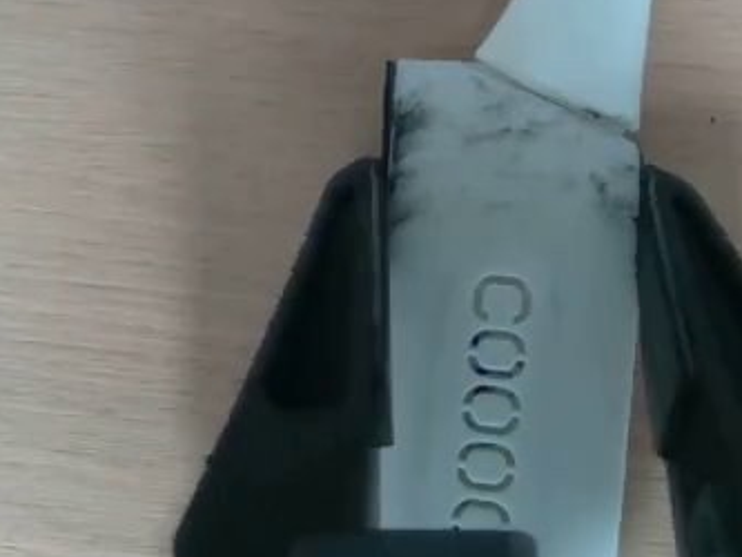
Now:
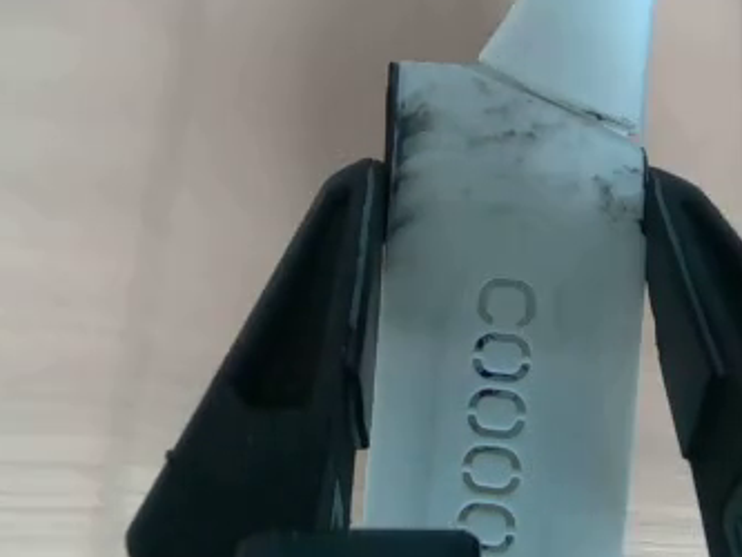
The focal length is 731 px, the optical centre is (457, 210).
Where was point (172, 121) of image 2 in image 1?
out of view
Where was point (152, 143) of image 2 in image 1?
out of view
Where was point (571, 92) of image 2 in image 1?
moved
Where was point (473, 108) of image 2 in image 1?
moved
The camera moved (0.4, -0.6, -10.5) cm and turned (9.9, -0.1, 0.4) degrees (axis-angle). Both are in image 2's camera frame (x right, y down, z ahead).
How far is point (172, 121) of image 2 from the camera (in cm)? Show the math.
Same point in image 1: out of view, so can't triangulate
Estimated depth ≈ 23.1 cm
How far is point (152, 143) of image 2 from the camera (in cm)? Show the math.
Same point in image 1: out of view, so can't triangulate
Estimated depth ≈ 22.9 cm
